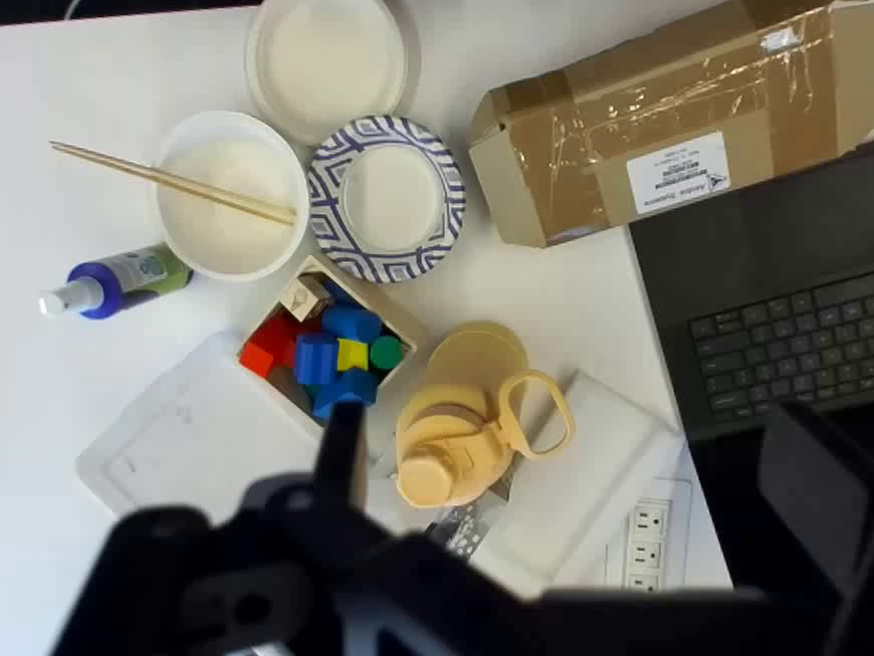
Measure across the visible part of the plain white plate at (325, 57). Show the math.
Real size ~ 14.7 cm
Edge pixels: (249, 84), (397, 23)
Apparent size = sqrt((397 - 249)**2 + (84 - 23)**2) = 160 px
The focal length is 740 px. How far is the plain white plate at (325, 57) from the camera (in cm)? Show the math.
Depth = focal length * real size / apparent size = 740 * 14.7 / 160 = 68.0 cm
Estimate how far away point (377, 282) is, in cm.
73.7
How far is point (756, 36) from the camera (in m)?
0.54
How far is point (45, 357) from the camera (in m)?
0.83
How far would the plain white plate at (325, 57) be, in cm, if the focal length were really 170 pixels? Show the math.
Depth = focal length * real size / apparent size = 170 * 14.7 / 160 = 15.6 cm
